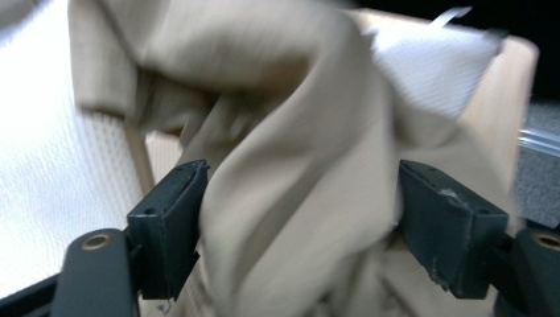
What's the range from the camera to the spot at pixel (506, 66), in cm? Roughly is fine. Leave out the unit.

31

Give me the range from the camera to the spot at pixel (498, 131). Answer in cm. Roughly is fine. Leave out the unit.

26

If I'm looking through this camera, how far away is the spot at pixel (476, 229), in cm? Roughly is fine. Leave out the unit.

6

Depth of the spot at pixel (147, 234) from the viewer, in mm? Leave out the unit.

62

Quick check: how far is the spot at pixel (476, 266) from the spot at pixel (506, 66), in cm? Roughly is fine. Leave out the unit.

34

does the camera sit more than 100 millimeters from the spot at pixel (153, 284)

No.

